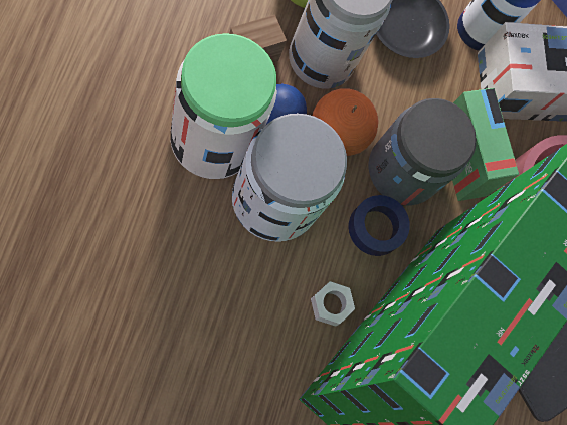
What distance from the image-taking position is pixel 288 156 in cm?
61.0

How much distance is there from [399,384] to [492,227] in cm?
14.1

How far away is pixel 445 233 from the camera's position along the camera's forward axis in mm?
680

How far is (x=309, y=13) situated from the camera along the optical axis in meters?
0.67

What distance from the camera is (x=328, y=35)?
2.176ft

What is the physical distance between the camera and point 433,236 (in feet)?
2.40

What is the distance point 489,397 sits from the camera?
43.5cm

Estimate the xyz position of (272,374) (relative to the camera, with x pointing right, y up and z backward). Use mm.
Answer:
(-9, -136, -687)

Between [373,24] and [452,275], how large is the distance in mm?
239

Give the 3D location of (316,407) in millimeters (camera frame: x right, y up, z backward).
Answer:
(26, -157, -656)

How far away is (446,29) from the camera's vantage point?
0.78 metres

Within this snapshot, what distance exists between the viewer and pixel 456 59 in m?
0.80

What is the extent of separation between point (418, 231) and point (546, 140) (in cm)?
14.4

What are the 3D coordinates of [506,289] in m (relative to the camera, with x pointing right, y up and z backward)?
(0.125, -0.044, -0.452)

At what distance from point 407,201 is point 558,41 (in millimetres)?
207

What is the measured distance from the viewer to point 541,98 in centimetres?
74.0
